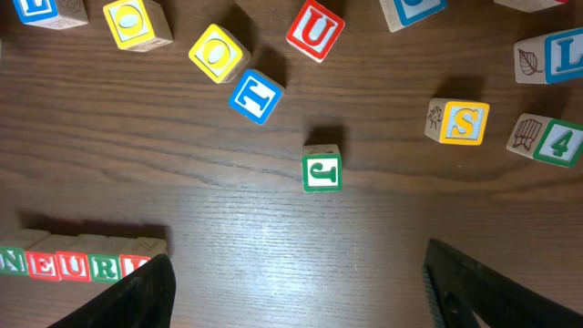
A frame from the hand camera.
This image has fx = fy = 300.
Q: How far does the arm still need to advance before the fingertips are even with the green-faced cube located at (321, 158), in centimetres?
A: About 13.2 centimetres.
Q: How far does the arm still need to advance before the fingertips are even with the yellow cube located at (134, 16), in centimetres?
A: About 15.4 centimetres.
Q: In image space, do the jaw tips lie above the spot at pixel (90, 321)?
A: Yes.
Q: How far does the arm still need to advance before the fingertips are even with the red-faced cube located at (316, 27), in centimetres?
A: About 14.5 centimetres.
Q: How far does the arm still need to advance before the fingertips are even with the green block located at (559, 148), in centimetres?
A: About 12.1 centimetres.
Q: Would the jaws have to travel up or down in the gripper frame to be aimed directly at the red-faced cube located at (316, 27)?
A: Up.
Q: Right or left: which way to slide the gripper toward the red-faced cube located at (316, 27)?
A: Right.
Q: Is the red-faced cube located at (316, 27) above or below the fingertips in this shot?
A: Above.
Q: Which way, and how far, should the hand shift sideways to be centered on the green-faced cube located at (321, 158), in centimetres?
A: 2.4 centimetres right.
